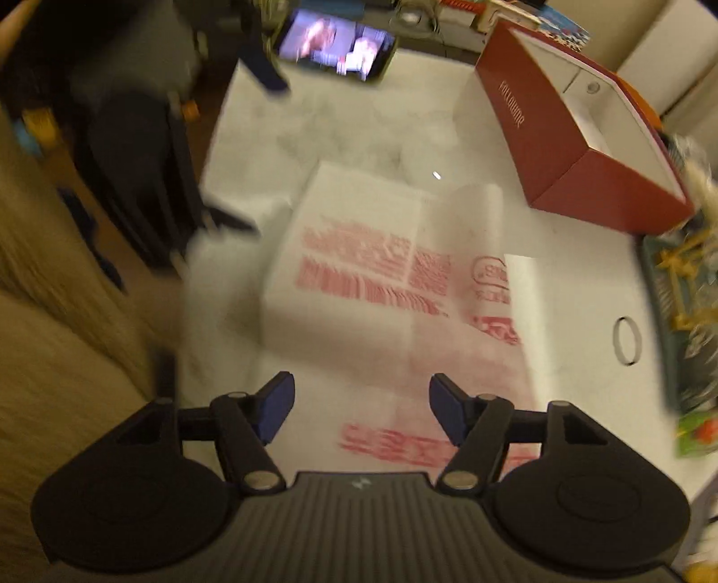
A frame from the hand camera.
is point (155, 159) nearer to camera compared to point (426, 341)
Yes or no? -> yes
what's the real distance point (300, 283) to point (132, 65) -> Estimated: 18 cm.
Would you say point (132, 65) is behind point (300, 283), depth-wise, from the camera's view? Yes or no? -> no
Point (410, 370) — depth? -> 23 cm from the camera.
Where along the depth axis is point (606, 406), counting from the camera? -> I'd estimate 26 cm.
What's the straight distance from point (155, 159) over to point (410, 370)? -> Somewhere around 21 cm.
